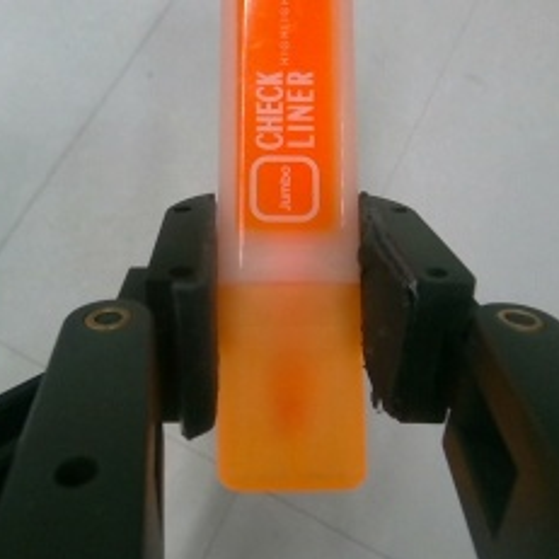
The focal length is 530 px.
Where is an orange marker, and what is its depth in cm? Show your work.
Position in the image: (289, 410)
Edge pixels: (221, 245), (356, 245)
Size in the image = 356 - 221 = 135 px
Actual size ≈ 2.3 cm
Distance = focal length × actual size / size in the image = 530 × 2.3 / 135 = 9.0 cm
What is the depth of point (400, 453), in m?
0.139
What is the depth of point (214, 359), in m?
0.080
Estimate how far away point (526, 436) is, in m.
0.058
